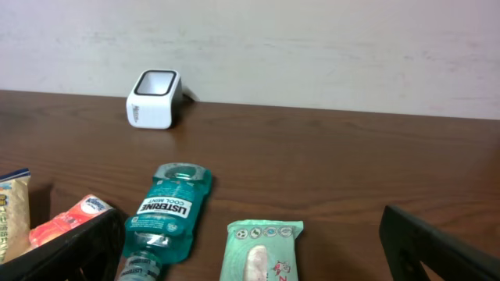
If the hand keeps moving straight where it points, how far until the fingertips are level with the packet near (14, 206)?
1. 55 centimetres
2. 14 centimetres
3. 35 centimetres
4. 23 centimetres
2.
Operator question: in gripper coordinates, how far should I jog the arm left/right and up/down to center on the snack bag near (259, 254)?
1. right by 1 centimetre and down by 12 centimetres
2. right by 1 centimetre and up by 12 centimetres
1.
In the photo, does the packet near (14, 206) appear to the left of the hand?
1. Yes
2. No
1.
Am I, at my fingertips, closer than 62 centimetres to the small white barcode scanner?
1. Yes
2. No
1.
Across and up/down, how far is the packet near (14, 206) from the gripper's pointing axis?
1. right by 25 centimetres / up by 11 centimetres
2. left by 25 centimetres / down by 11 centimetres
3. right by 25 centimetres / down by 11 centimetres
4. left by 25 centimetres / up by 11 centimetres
2.
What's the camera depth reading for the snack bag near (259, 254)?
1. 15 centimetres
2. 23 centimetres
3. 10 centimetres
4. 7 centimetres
2.
